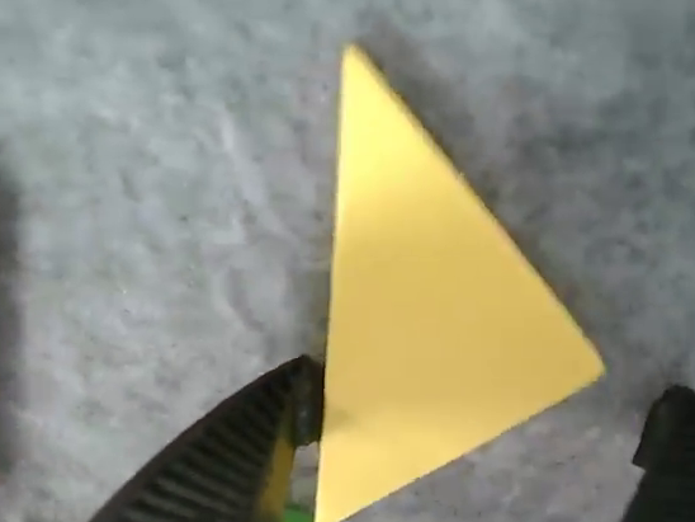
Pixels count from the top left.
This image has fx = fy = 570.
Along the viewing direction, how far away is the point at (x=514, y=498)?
12.1 cm
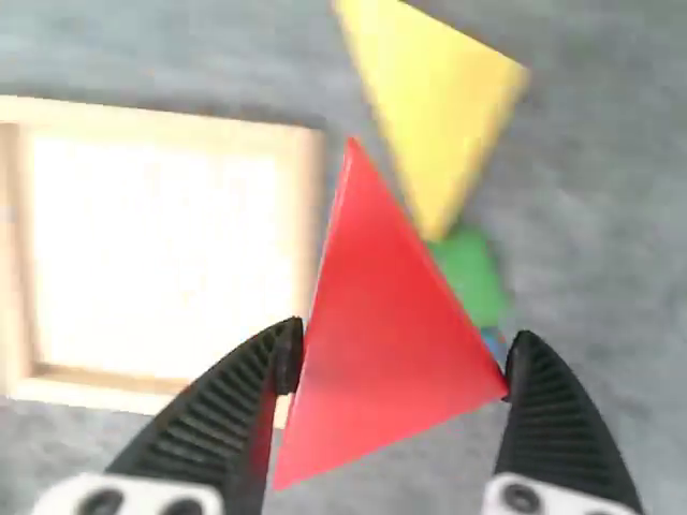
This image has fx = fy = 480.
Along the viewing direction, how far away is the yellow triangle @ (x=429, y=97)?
16.8 cm
